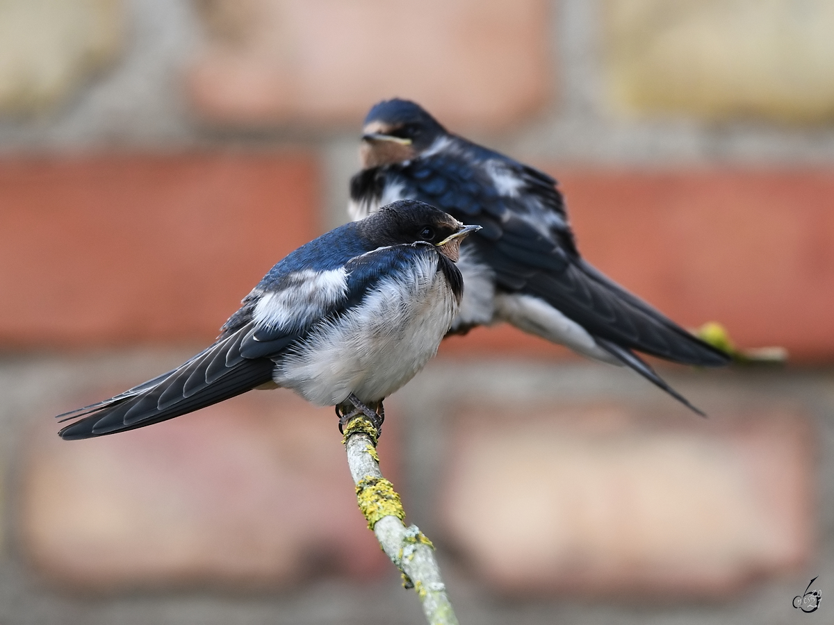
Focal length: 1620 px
Q: I want the depth gap: how far behind the spot at (310, 301) is the spot at (669, 156) in m? Just the number.
A: 0.164
Q: Does the spot at (528, 317) sit beyond the 1 metre mark from the camera?
A: No
Q: Given the spot at (819, 128) and the barn swallow located at (320, 326), return the one farther from the camera.
A: spot at (819, 128)
Q: How far would I have to move to get from the barn swallow located at (320, 326) to the spot at (819, 128) in a straight line in m? Just the number.
A: 0.260
